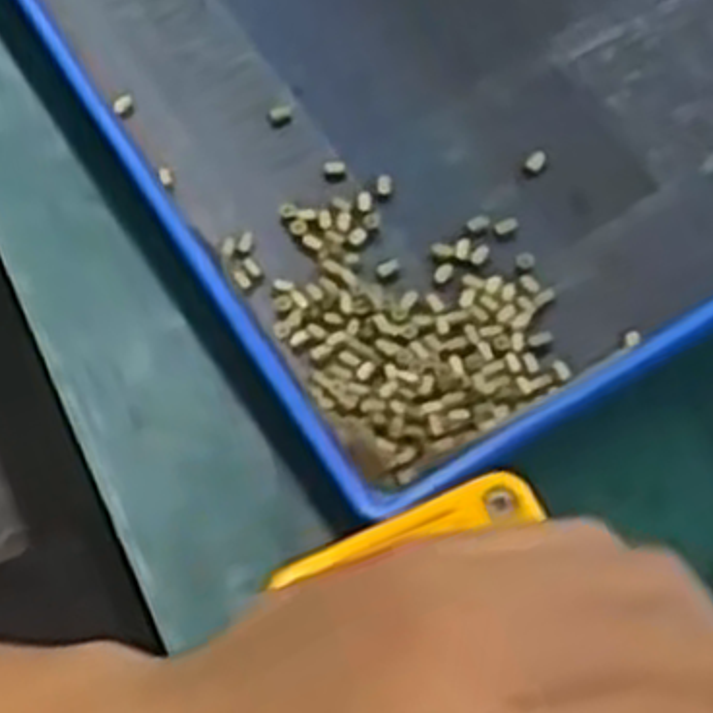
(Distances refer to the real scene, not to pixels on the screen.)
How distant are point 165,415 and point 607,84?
0.17 meters

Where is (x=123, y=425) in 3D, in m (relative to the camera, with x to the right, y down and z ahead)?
(-0.065, 0.019, 0.426)

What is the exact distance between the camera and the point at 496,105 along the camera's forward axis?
1.492 ft

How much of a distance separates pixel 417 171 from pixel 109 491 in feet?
0.42

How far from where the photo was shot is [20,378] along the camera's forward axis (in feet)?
4.13

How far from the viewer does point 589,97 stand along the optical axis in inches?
18.17

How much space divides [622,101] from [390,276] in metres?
0.09

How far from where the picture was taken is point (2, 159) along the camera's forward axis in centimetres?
45.8

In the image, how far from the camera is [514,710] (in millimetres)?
261

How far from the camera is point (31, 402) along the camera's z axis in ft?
4.11

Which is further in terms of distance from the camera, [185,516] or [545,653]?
[185,516]

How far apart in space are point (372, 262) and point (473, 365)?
4.3 centimetres

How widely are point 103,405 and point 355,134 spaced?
0.356 feet

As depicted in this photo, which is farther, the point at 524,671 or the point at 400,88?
the point at 400,88

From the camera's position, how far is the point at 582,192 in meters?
0.45

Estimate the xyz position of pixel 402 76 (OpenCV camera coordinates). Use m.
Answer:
(0.014, -0.085, 0.457)

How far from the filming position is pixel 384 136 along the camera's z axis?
448mm

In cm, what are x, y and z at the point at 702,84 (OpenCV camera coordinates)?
(10.5, -8.3, 46.3)

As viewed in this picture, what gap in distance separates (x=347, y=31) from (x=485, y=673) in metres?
0.25

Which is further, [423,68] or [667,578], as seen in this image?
[423,68]

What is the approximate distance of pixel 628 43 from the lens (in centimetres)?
46.7
